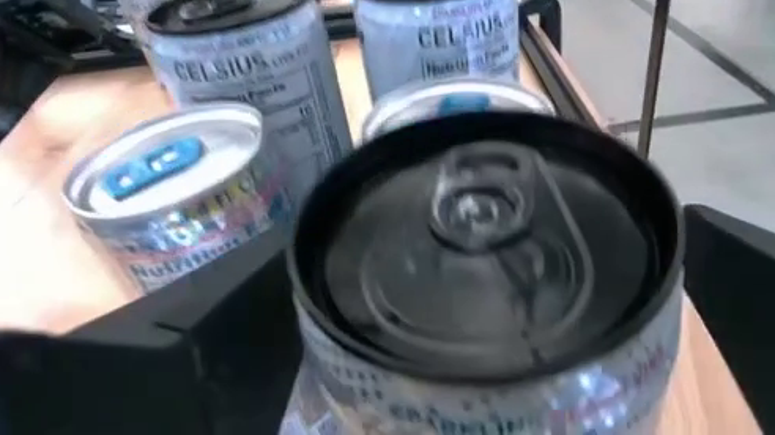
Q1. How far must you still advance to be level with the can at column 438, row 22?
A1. 6.4 centimetres.

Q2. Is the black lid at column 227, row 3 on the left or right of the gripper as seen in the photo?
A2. Left.

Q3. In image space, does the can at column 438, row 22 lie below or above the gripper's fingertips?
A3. Above.

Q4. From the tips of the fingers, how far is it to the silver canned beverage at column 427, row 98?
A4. 5.3 centimetres.

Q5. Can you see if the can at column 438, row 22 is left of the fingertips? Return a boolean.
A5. True

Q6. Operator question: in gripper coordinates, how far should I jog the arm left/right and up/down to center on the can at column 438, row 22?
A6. Left by 1.4 centimetres / up by 3.7 centimetres.

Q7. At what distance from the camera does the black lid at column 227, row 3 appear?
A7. 17.2 centimetres.

